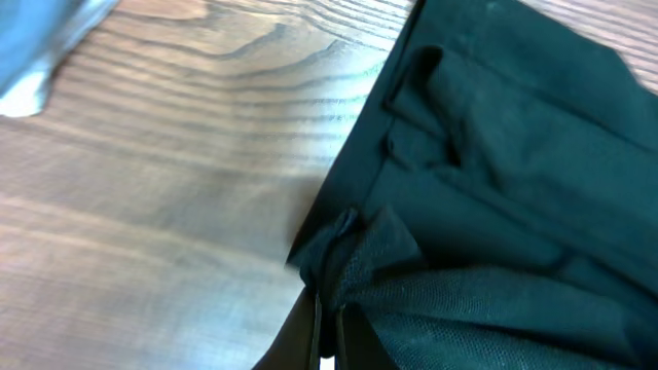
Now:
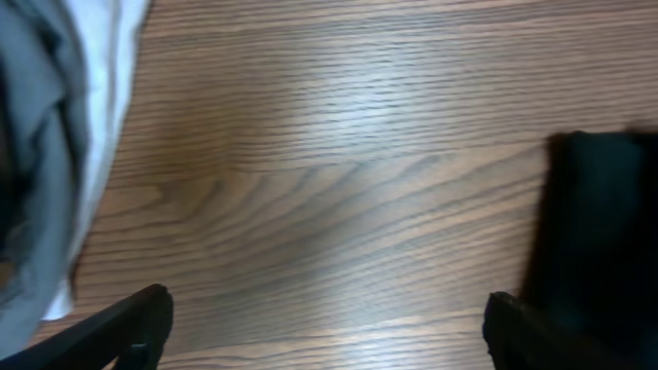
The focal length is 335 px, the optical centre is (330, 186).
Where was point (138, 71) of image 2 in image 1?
out of view
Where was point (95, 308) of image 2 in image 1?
[64, 128]
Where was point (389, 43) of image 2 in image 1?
out of view
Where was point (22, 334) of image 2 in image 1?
out of view
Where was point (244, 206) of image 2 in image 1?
[300, 68]
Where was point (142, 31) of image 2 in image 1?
out of view
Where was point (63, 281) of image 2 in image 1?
[40, 62]
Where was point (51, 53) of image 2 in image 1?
out of view
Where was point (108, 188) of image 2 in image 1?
out of view
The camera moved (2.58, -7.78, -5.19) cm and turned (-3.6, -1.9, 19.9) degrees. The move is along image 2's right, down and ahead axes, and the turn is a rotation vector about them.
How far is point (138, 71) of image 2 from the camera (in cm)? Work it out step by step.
Same point in image 1: out of view, so can't triangulate
Estimated depth ~ 20.4 cm
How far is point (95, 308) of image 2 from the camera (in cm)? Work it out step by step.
Same point in image 1: (64, 128)
Lens distortion: small
With the camera's turn undone = (64, 128) rotated by (3.6, 1.9, -19.9) degrees = (73, 199)
Shift in y = 199 - 308 = -109 px
Pixels from centre = 199 - 186 = 13 px
Depth = (focal length * move down - pixels from centre * move ahead) / shift = (335 * (-7.78) - 13 * (-5.19)) / (-109) = (-2606.3 - (-67.47)) / (-109) = -2538.83 / (-109) = 23.3 cm
